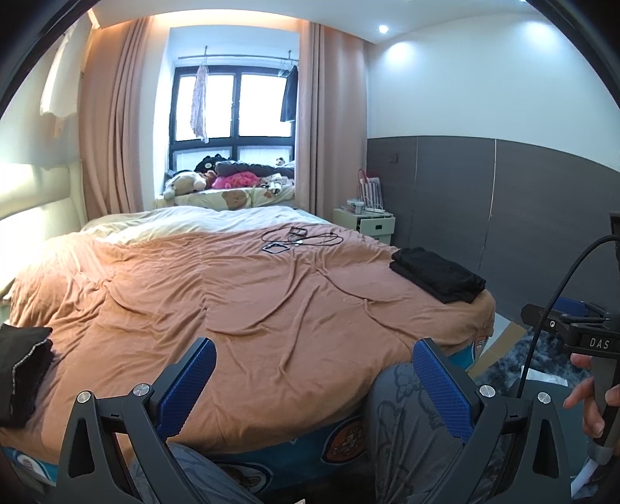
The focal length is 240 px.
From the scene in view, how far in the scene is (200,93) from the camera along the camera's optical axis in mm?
1606

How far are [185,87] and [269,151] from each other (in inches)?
48.67

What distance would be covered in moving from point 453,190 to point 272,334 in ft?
5.274

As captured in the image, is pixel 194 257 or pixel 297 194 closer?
pixel 194 257

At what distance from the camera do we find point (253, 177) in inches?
75.61

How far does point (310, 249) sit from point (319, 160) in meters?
1.241

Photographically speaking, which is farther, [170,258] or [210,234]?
[210,234]

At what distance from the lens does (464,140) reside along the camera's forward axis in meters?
1.222

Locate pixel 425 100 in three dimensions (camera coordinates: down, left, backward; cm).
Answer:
(-132.6, -90.5, -138.0)

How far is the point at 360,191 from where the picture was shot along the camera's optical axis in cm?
208.8

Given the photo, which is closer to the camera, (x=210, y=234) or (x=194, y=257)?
(x=194, y=257)

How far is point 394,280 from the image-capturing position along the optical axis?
0.739 meters

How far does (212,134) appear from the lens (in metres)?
2.022

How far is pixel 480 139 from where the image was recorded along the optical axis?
1.105 metres

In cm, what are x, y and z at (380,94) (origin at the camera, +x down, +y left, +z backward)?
(-166.1, -65.9, -176.1)

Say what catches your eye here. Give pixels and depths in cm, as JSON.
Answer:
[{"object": "orange-brown blanket", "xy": [233, 295], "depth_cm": 64.7}]

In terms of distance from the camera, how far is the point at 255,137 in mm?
2280

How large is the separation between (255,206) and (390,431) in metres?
1.863
